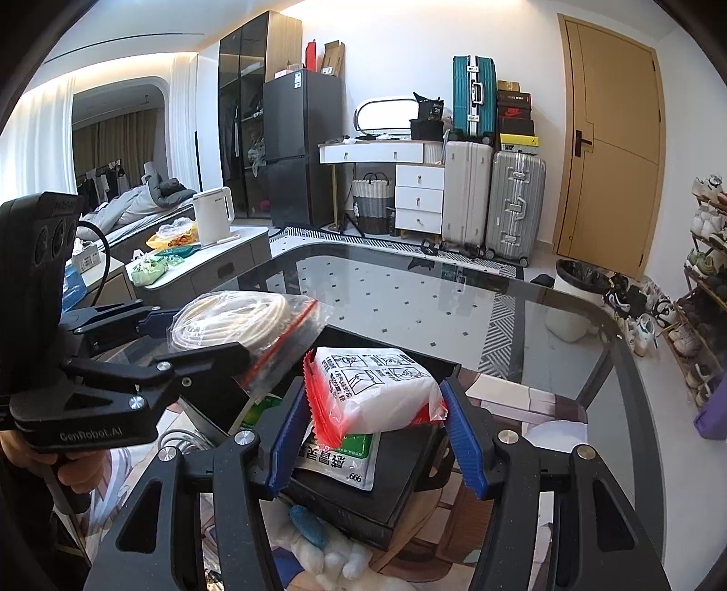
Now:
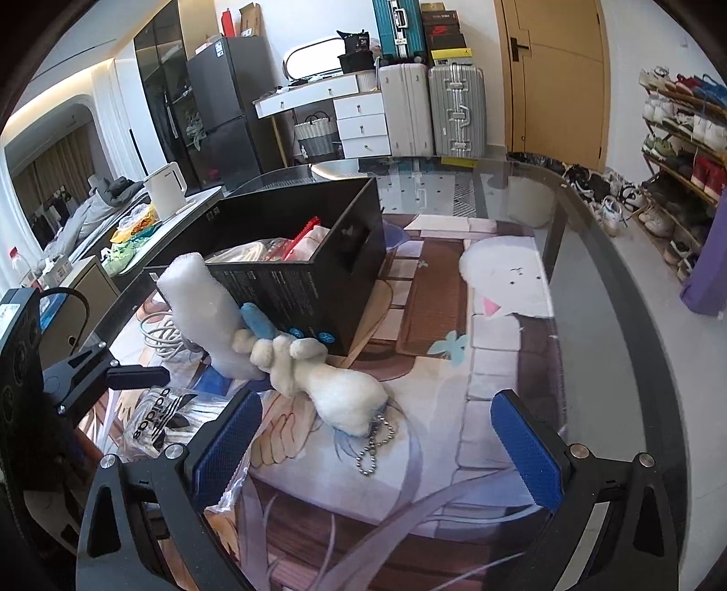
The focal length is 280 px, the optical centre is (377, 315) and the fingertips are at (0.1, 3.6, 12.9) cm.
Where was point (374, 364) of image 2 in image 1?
[412, 565]
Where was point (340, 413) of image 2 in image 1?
out of view
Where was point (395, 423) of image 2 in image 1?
out of view
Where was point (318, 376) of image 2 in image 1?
[362, 585]
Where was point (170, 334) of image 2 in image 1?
[185, 445]
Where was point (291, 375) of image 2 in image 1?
[337, 581]
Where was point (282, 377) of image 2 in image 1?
[328, 581]
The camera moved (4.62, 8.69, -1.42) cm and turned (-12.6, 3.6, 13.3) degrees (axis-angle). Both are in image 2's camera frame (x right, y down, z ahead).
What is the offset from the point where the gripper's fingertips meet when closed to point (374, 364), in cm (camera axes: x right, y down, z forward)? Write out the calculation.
Same point in image 1: (412, 565)
Lens distortion: too large to triangulate
Depth by eye ≈ 16.6 cm
Right of the camera = (x − centre x) × depth / focal length = (374 − 377) × 16.6 / 280 = -0.2 cm
Down from the camera = (y − centre y) × depth / focal length = (364 − 315) × 16.6 / 280 = 2.9 cm
From the fingertips = (right, down, depth) − fingertips = (-0.2, 2.9, 16.6) − (0.1, 3.6, 12.9) = (-0.3, -0.7, 3.7) cm
Between the fingers? no
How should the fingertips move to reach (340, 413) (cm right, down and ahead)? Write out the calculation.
Same point in image 1: out of view, so can't triangulate
Depth by eye ≈ 12.4 cm
Right of the camera ≈ -1.8 cm
Down from the camera ≈ 4.5 cm
From the fingertips = (right, down, depth) − fingertips = (-1.8, 4.5, 12.4) − (0.1, 3.6, 12.9) = (-1.9, 0.9, -0.5) cm
Between the fingers? yes
